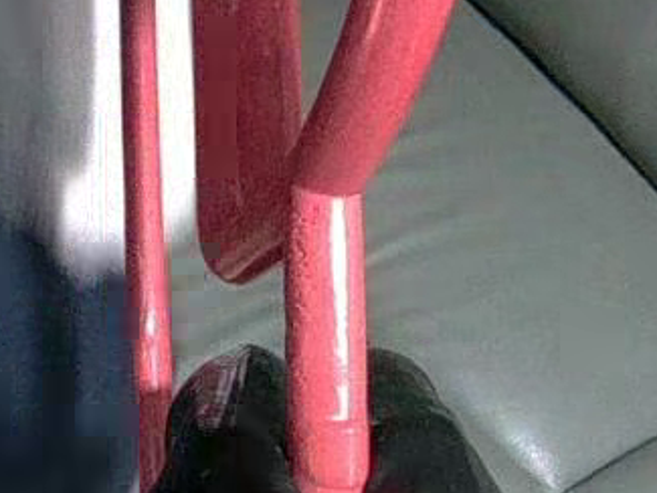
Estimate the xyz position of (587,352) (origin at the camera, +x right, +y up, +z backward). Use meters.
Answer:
(0.157, -0.066, -0.515)

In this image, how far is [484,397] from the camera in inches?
18.49

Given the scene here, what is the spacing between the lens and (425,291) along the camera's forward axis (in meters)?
0.499

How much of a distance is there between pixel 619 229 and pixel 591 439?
0.579 feet

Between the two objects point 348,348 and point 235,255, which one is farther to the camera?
point 235,255

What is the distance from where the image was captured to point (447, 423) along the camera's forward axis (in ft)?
0.251

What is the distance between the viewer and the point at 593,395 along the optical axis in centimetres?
49.7

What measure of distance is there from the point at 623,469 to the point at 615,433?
2.5cm

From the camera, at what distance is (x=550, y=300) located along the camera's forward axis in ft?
1.735

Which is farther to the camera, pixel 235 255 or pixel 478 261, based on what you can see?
pixel 478 261

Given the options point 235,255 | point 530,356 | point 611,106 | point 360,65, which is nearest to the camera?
point 360,65

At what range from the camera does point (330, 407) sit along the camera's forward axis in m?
0.068

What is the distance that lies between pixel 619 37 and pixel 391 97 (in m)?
0.631

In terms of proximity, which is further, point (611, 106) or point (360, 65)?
point (611, 106)

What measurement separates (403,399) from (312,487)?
1.5 cm

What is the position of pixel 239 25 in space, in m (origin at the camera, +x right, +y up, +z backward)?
(-0.011, 0.026, -0.099)

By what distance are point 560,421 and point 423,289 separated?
108 mm

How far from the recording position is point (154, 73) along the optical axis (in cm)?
14.5

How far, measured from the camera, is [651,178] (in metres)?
0.647

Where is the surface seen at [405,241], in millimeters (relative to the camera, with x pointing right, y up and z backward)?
(47, 2, -518)

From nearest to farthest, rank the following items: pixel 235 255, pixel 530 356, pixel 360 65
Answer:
pixel 360 65 < pixel 235 255 < pixel 530 356

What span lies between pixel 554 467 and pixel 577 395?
55 mm

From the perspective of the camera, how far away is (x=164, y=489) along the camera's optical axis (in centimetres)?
6.5
